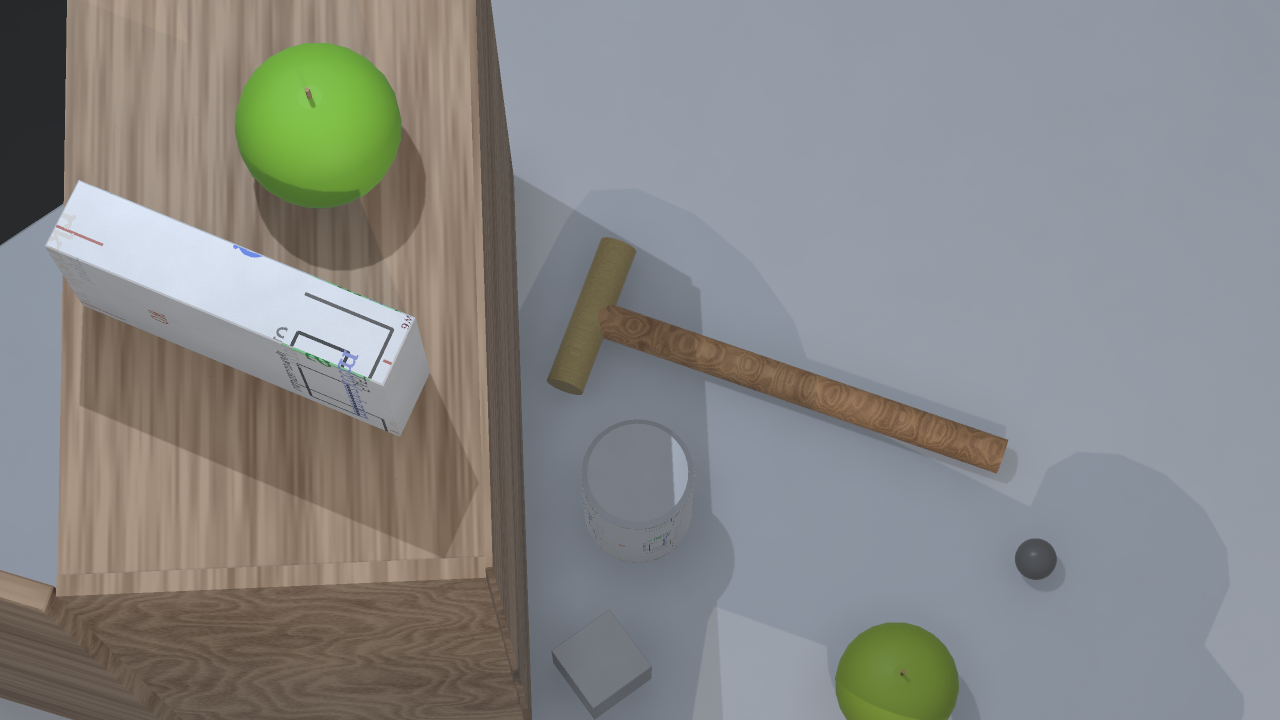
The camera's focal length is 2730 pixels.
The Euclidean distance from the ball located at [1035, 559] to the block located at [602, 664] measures 0.30m.
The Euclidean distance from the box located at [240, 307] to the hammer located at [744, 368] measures 0.65m.
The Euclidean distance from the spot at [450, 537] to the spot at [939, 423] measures 0.60m.
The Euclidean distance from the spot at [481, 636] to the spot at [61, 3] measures 0.64m.
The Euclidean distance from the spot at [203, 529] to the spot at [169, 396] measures 0.07m.
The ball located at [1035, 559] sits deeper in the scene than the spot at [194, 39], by 0.41m.
